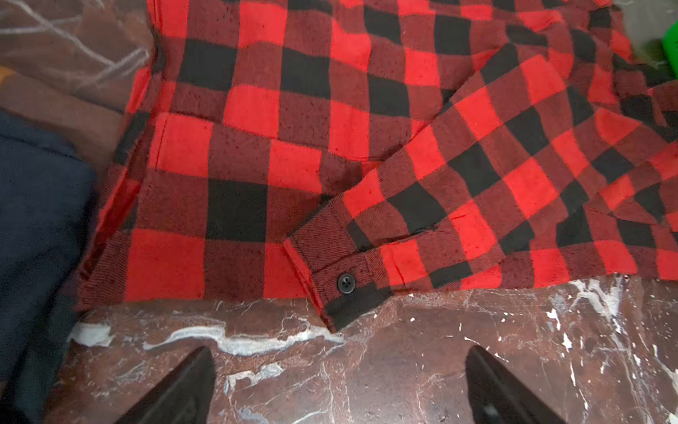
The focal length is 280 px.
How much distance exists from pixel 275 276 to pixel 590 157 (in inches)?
12.83

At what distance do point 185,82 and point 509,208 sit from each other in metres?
0.285

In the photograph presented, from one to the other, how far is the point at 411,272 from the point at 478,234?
0.241ft

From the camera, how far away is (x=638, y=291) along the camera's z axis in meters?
0.285

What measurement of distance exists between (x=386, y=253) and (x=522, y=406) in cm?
14.0

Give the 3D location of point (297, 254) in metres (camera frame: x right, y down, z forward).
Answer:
(-0.028, 0.026, 0.185)

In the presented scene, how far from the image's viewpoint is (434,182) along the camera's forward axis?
0.240 metres

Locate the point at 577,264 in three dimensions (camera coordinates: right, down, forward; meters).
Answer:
(0.219, 0.044, 0.256)

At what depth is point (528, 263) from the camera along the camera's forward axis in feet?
0.811

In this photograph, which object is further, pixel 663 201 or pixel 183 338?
pixel 663 201

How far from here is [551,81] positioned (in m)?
0.276

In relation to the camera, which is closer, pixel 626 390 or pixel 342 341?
pixel 342 341

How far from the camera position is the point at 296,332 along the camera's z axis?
197 mm

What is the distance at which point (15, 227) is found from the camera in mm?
134

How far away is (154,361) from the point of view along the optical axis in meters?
0.172

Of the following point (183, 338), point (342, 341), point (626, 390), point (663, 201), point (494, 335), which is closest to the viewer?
point (183, 338)

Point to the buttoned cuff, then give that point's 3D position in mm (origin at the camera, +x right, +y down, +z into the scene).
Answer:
(343, 275), at (3, 40, 189)

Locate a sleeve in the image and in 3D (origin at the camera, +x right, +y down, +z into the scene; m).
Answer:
[481, 163], at (0.133, -0.043, 0.259)

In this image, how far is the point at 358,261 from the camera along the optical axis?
0.197m
